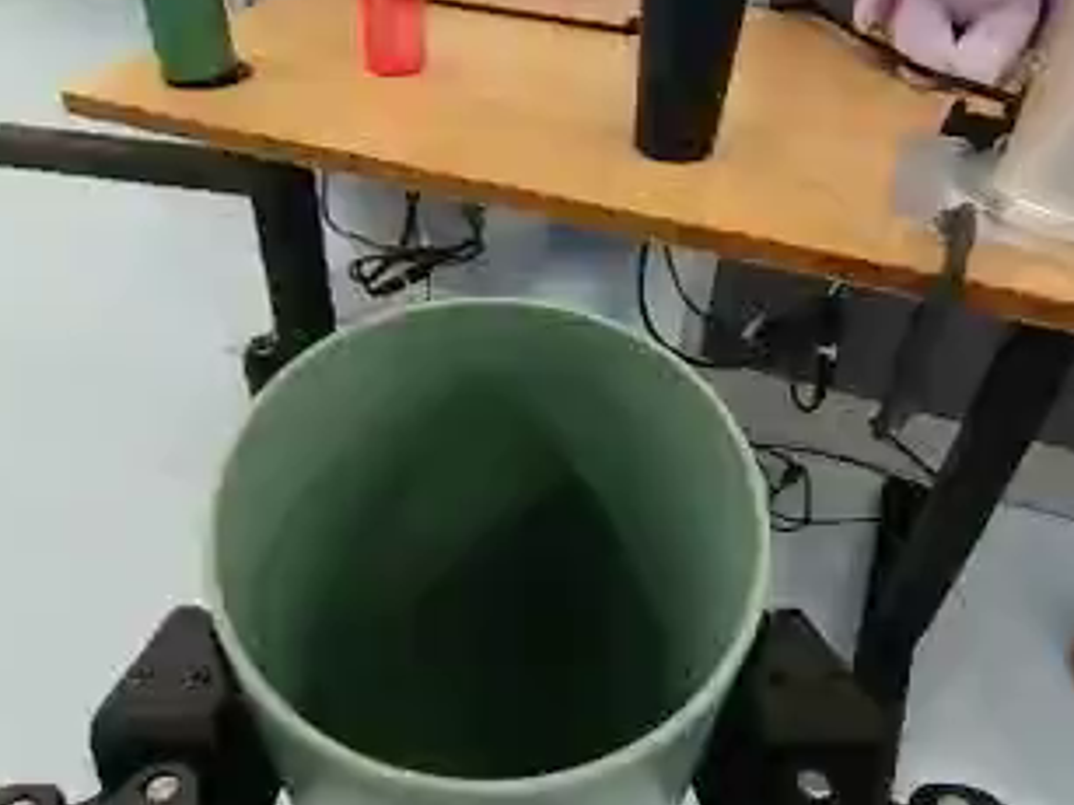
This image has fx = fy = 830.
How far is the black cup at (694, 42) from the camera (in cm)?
61.8
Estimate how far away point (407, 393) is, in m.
0.148
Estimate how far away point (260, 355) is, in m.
1.164
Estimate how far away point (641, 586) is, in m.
0.162
